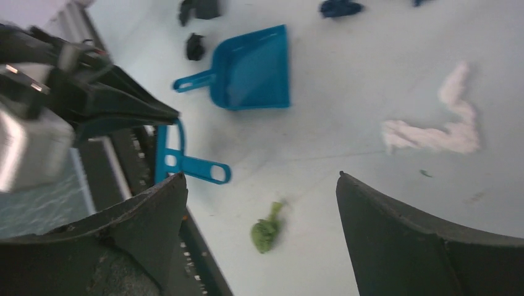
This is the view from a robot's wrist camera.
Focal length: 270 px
* **remaining stroke from the fingertips to the white strip at (432, 132) (meters):** 0.106
* **the greenish wad at (266, 231) distance from fingertips (meters):** 0.166
* **sideways move to the white strip at (432, 132) (meters):** right 0.179
